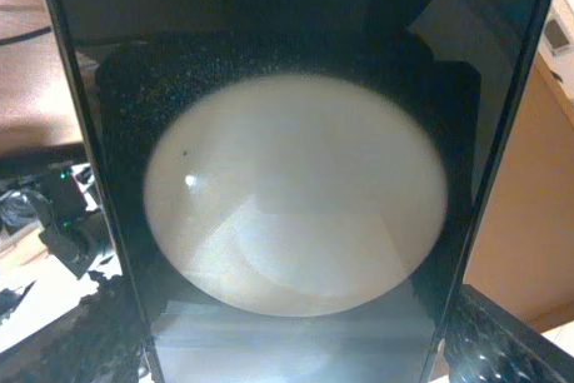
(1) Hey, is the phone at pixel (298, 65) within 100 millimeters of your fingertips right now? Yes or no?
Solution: yes
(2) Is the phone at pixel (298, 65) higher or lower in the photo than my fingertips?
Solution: higher
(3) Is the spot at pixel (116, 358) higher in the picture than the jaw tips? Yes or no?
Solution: no
